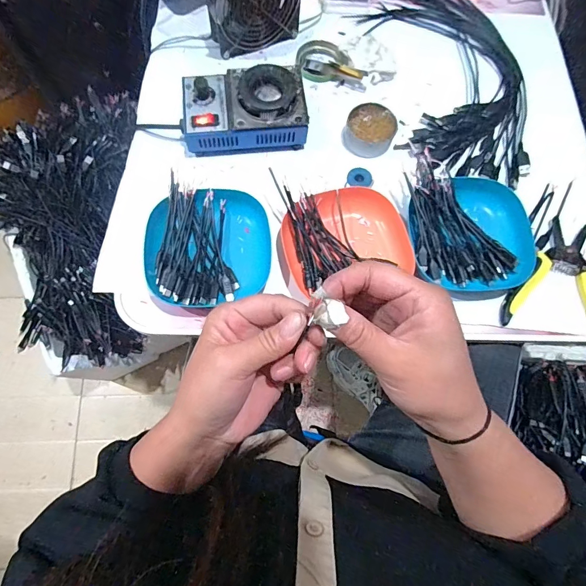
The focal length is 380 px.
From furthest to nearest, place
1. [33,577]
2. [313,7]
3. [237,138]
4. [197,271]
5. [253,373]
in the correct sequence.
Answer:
[313,7], [237,138], [197,271], [33,577], [253,373]

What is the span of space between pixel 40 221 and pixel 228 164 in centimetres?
45.7

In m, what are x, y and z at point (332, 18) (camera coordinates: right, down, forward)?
(0.057, -0.400, 0.565)

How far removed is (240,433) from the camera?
26.2cm

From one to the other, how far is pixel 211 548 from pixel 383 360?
0.232 m

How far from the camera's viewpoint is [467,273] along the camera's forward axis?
44.1 cm

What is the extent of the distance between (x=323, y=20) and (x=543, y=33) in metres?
0.322

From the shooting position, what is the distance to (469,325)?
44.3 centimetres

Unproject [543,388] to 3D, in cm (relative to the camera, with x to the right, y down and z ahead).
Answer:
(41.3, 15.9, 64.2)

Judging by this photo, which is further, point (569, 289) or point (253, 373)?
point (569, 289)

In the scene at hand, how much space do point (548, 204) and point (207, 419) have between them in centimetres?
48.4

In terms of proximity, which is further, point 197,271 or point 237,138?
point 237,138

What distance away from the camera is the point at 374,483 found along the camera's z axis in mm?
345

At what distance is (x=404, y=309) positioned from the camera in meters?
0.236

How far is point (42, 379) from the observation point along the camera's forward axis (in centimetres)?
87.3

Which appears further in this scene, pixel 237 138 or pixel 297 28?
pixel 297 28

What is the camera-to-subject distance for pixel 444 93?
0.540 meters

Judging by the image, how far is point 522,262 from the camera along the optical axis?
441 mm

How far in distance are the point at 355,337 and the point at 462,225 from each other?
0.967 feet

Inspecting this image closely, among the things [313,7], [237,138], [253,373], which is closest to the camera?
[253,373]

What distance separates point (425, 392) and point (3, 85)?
126.9 centimetres

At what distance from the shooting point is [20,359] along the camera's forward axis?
0.878 meters

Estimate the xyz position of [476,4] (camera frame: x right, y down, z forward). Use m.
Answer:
(0.278, -0.437, 0.595)
